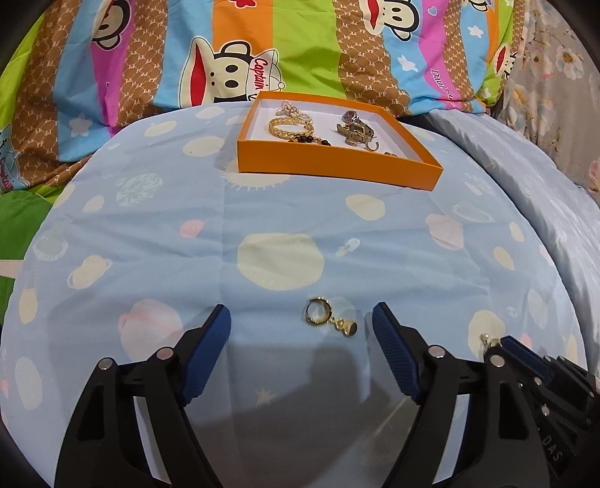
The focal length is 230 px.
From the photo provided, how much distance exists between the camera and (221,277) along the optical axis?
132 millimetres

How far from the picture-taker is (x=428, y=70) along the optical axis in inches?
17.49

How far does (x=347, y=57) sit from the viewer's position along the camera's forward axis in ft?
1.243

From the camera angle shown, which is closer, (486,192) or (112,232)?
(112,232)

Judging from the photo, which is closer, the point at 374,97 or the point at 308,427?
the point at 308,427

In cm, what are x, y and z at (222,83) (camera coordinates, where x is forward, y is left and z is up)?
(34.0, 14.5, 30.2)

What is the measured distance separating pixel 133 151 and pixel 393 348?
326 millimetres

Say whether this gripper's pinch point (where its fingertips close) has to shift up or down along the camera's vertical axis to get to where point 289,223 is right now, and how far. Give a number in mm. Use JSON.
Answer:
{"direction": "up", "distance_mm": 49}

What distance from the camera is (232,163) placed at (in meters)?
0.208

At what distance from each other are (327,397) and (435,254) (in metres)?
0.133

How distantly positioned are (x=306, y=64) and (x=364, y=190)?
0.384 meters

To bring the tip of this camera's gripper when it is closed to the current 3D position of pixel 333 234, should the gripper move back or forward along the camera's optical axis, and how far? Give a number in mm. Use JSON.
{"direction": "forward", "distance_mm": 32}

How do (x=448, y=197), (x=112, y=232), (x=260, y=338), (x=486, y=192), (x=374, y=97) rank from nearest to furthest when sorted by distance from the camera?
(x=260, y=338) < (x=112, y=232) < (x=448, y=197) < (x=486, y=192) < (x=374, y=97)

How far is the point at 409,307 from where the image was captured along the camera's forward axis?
0.130m

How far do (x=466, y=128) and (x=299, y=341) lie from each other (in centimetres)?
52.2

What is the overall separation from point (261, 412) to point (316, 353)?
4.2 cm

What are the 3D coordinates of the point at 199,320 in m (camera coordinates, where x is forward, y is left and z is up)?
(0.113, 0.055, -0.042)

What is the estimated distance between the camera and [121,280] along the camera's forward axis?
119 mm

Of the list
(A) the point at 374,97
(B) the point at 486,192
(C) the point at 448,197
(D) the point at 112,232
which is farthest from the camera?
(A) the point at 374,97

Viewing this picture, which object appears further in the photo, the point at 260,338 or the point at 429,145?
the point at 429,145

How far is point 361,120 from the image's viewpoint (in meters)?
0.329

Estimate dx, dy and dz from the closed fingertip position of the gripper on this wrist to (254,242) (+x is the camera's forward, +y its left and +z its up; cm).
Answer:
(2.0, 2.9, 3.6)

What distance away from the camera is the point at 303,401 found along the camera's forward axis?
0.093 meters

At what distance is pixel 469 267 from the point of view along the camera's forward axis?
0.156 metres

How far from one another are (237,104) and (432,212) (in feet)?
1.096

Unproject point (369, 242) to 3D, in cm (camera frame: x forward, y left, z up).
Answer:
(16.0, -5.0, 0.1)

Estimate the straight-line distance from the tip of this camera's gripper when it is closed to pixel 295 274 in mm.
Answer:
18
